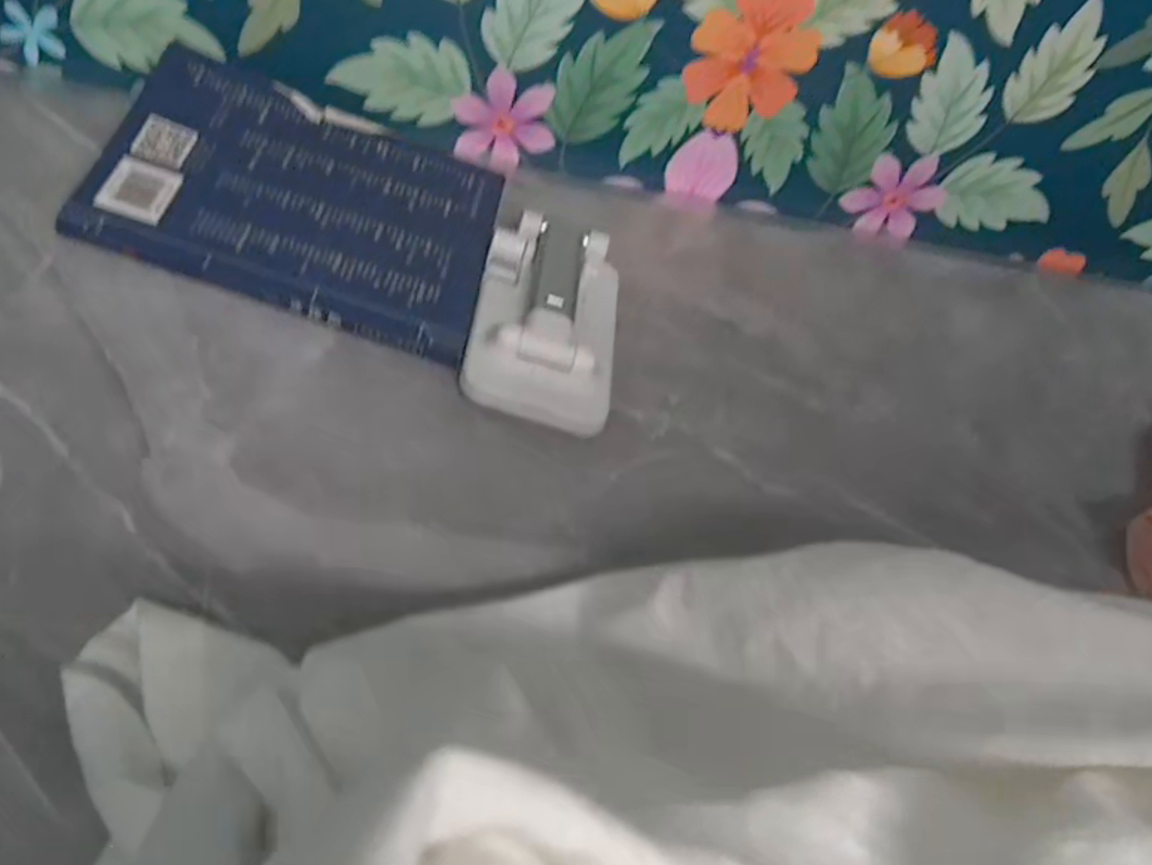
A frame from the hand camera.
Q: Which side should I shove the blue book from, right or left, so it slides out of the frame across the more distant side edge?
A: Left
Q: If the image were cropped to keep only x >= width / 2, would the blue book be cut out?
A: Yes
